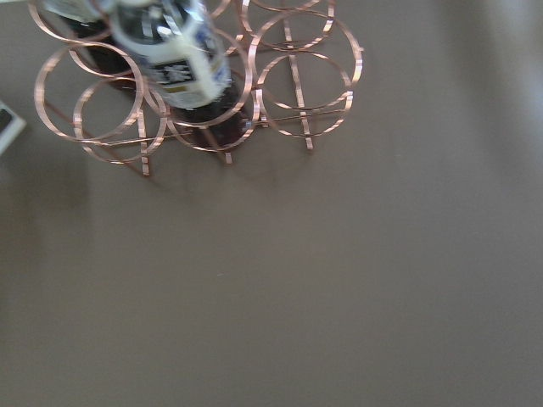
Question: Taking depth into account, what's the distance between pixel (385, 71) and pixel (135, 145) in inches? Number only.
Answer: 10

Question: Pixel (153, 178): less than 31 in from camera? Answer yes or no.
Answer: Yes.

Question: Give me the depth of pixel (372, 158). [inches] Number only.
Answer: 15

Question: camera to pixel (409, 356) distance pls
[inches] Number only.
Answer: 14

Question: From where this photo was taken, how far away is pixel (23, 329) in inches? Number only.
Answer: 13

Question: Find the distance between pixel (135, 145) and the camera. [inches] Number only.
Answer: 15

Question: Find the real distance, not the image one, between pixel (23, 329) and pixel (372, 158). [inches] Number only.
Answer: 14

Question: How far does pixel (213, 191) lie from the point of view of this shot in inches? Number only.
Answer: 15

